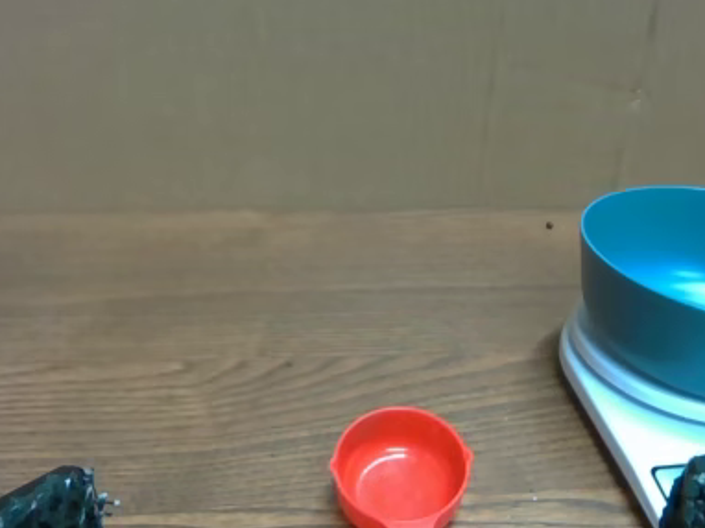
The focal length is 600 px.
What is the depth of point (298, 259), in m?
0.522
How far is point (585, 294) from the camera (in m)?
0.353
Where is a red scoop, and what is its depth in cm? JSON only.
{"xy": [403, 455], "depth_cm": 31.4}
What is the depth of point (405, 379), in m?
0.386
